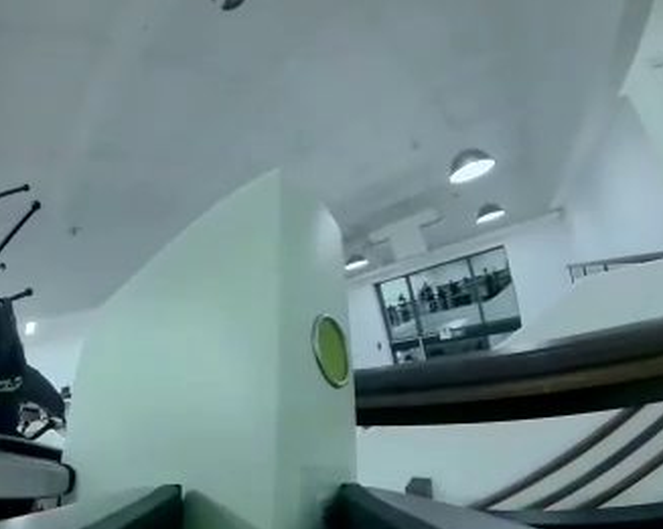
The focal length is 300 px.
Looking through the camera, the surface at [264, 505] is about 0.08m away.
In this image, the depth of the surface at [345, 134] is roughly 4.33m.
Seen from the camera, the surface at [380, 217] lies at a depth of 7.00m.
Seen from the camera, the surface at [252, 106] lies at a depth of 3.30m.
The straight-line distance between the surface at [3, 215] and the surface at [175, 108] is 2.67m.
